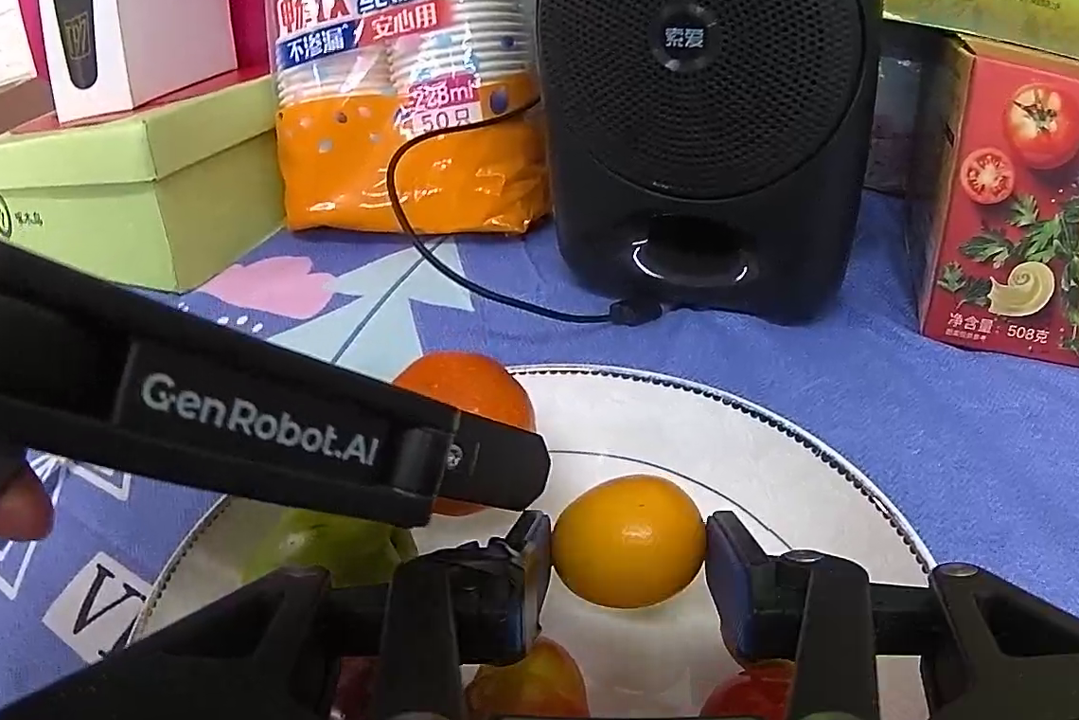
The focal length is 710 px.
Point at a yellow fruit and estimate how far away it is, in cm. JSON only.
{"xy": [627, 546], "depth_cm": 12.7}
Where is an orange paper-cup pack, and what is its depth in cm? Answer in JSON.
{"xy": [400, 28], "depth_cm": 28.5}
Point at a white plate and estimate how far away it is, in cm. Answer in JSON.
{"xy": [606, 422], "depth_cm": 20.3}
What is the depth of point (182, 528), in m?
0.192
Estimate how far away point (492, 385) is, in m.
0.165
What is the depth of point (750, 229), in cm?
24.9
